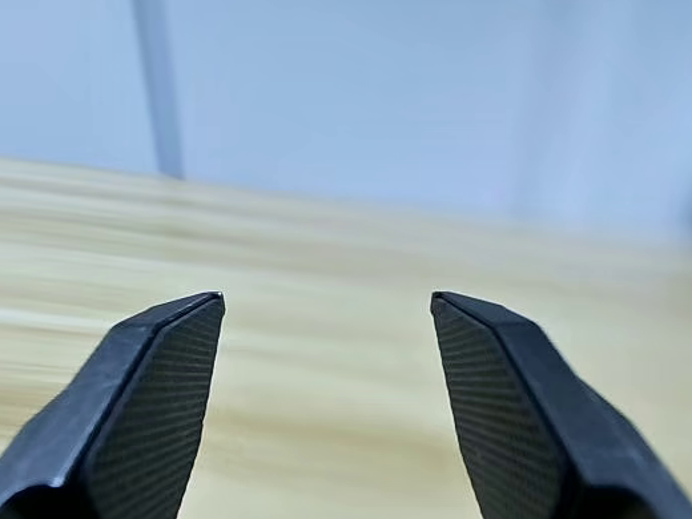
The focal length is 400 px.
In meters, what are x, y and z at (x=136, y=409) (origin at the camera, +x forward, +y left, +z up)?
(0.059, 0.031, -0.022)

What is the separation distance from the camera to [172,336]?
7.0 cm

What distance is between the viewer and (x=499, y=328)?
0.070 meters

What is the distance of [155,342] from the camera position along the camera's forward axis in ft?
0.215

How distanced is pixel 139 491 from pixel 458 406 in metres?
0.062

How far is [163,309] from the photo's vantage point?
0.079 meters

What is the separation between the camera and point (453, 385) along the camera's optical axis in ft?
0.296

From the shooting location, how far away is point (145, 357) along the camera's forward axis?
0.206ft

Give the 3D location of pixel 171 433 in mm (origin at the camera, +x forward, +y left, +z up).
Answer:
(71, 32, -31)

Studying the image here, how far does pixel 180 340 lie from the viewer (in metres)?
0.074

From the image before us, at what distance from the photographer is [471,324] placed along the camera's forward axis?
0.077 meters

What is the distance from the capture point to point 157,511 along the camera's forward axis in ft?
0.217

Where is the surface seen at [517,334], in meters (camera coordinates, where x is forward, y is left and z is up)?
(0.069, -0.029, -0.013)
